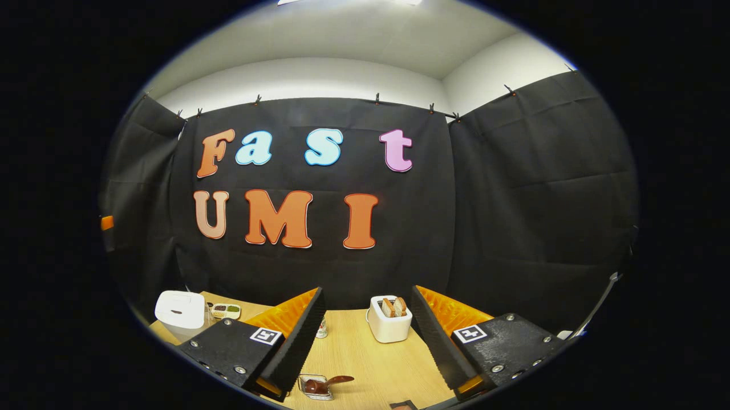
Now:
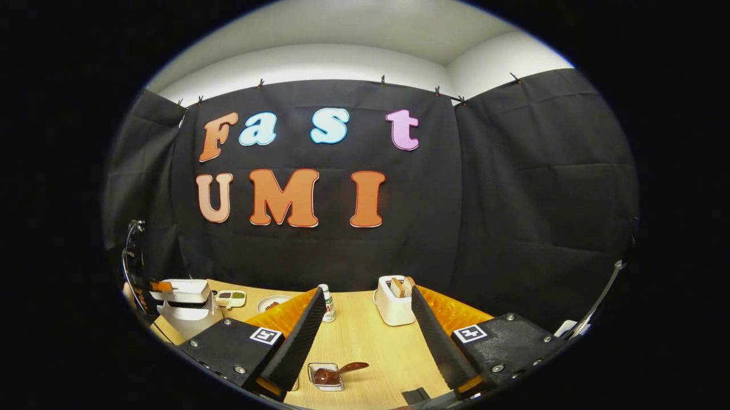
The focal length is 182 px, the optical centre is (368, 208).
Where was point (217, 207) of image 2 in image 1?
[213, 224]
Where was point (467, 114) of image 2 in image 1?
[461, 131]
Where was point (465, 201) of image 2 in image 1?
[458, 221]
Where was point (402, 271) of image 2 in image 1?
[394, 292]
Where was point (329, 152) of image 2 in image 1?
[323, 174]
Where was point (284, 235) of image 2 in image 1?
[279, 254]
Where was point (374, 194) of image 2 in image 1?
[367, 217]
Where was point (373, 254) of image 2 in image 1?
[366, 274]
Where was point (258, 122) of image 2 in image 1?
[254, 140]
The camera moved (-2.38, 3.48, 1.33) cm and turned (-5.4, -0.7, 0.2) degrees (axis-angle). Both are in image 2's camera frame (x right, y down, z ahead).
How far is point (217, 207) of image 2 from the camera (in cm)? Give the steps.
In image 1: (213, 224)
Lens distortion: too large to triangulate
Estimated depth ≈ 70.1 cm
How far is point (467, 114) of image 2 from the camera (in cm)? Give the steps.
In image 1: (461, 131)
Lens distortion: too large to triangulate
Estimated depth ≈ 89.1 cm
